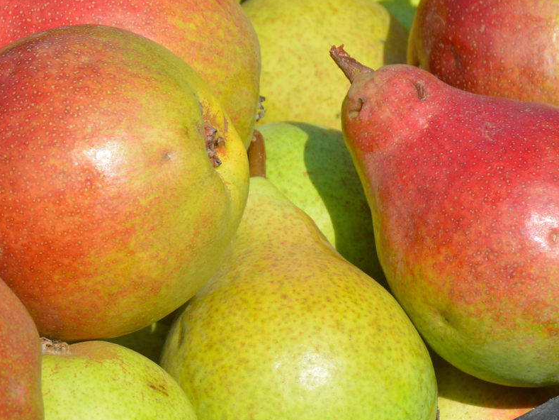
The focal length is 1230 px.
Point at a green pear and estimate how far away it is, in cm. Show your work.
Location: (309, 45)
Edges: (259, 91), (374, 1)
Size in the image = sqrt((374 - 259)^2 + (91 - 1)^2) = 146 px
True size ≈ 4.1 cm
Distance from the camera = focal length * true size / size in the image = 1230 * 4.1 / 146 = 34.5 cm
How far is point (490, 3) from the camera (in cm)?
29.1
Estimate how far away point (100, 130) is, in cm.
22.8
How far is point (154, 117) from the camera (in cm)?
23.2
